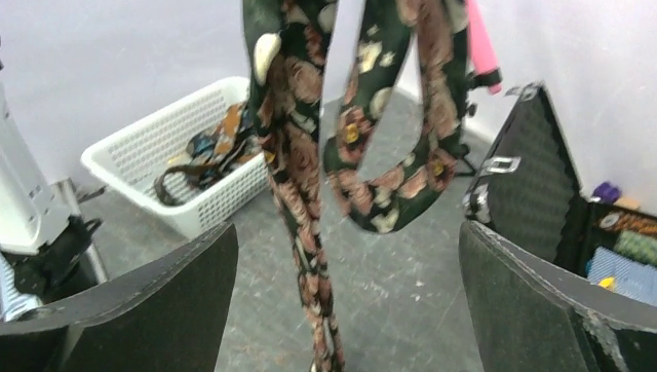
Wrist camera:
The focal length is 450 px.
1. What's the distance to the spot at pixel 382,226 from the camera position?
22.6 centimeters
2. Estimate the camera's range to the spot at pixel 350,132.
16.4 centimeters
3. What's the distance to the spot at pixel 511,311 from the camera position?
9.8 centimeters
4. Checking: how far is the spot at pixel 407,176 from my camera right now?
22.0 centimeters
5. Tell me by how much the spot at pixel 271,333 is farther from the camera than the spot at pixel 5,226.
8.1 centimeters
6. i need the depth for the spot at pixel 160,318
9.1 centimeters
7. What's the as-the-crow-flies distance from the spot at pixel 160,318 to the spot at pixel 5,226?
51.5 centimeters
